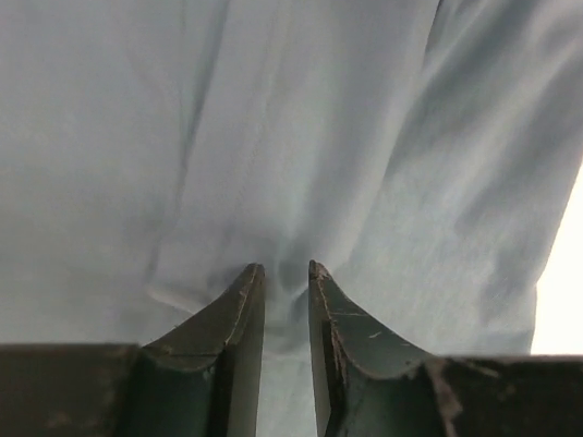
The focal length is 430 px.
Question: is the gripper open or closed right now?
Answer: it's partly open, with a gap between the two fingertips.

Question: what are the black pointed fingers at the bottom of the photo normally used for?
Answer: they're used for gripping and picking things up.

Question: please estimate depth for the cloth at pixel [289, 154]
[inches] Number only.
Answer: 6.6

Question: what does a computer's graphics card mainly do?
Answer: it does the work of drawing images and video for the screen.

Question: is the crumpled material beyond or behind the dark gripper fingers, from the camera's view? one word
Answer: beyond

